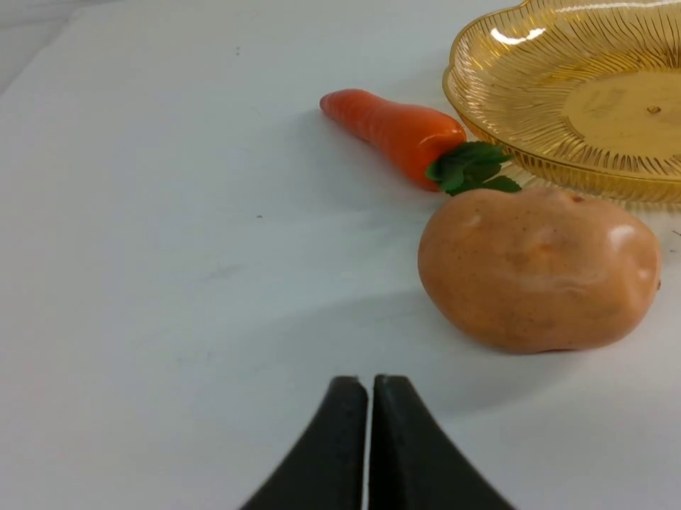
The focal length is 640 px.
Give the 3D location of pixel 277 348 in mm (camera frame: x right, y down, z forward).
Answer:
(-29, 44, 299)

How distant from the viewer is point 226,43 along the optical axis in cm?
57.5

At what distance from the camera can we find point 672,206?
33.4 centimetres

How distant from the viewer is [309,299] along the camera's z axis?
32.1cm

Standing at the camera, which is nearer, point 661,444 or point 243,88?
point 661,444

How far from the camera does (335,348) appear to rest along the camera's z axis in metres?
0.295

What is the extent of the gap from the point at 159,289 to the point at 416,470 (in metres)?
0.282

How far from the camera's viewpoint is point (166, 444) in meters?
0.269

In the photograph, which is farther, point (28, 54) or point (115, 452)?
point (28, 54)

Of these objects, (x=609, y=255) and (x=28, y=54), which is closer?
(x=609, y=255)

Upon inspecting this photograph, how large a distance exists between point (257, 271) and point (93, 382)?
0.096m

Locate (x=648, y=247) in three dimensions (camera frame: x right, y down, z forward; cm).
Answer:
(12.1, -0.3, 25.1)

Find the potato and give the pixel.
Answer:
(540, 268)

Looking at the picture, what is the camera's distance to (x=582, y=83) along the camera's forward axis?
1.402 ft

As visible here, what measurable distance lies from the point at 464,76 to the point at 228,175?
16.3 cm

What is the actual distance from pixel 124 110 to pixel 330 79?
16.2 cm

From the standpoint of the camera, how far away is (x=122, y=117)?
49.8 cm

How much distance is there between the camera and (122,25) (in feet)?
2.115
